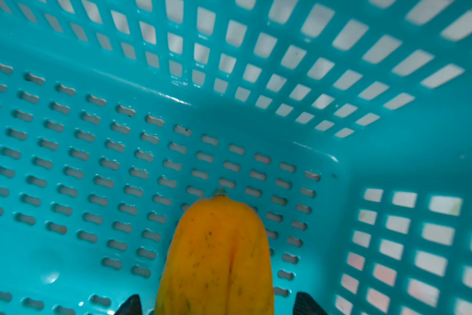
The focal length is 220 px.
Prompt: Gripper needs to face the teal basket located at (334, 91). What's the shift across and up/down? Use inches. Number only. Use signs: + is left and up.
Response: [-1.8, 3.1]

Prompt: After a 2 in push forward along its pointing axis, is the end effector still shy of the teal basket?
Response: nope

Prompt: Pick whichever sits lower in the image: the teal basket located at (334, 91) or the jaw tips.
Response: the jaw tips

